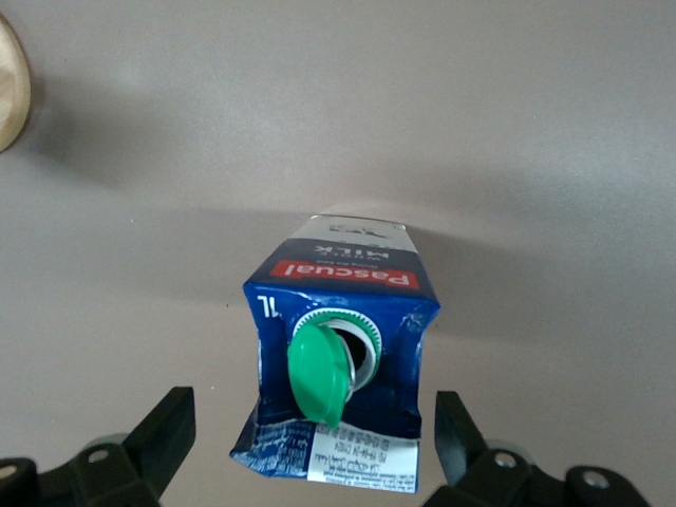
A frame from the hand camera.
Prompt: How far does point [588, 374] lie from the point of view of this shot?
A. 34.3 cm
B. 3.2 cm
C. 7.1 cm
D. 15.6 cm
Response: A. 34.3 cm

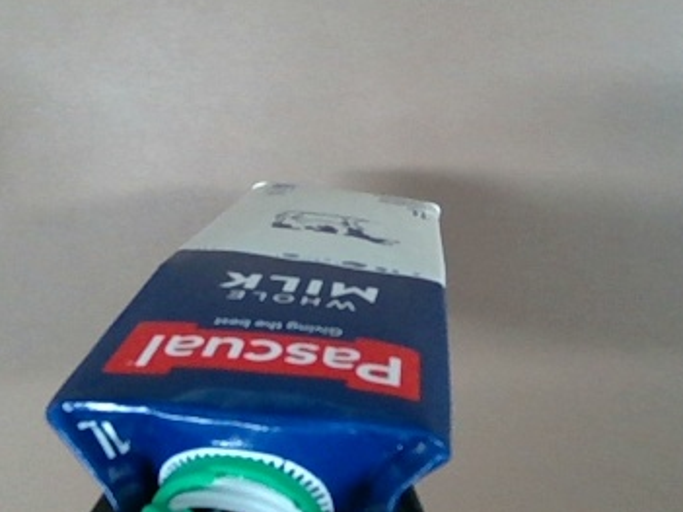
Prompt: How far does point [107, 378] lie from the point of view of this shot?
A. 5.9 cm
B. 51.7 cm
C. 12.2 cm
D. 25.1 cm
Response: C. 12.2 cm

